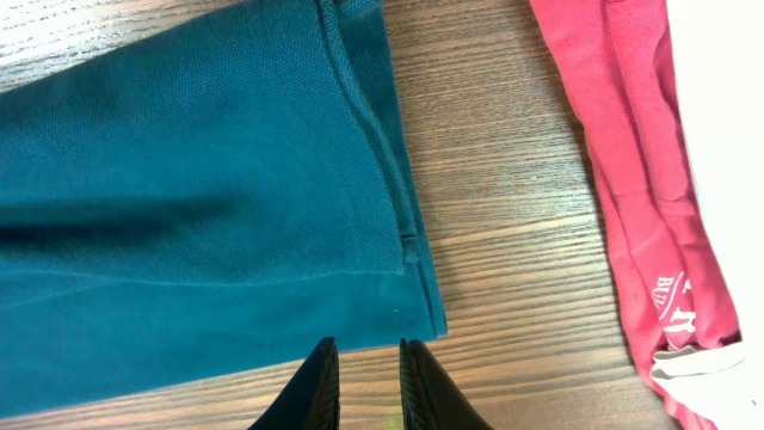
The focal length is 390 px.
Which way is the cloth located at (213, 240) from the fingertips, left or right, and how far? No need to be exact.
0.07 m left
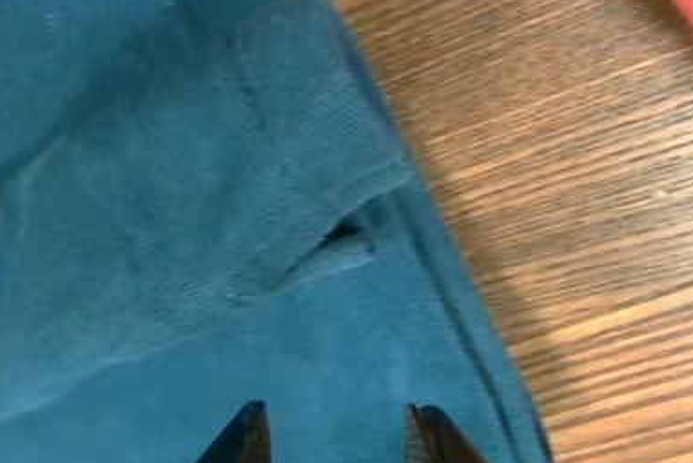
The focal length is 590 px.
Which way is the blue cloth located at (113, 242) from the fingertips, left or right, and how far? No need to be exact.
0.06 m left
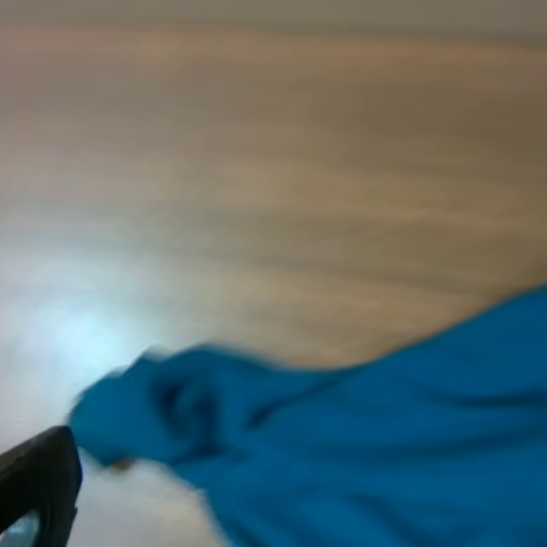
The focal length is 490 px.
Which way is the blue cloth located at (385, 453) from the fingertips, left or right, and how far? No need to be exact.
0.03 m right
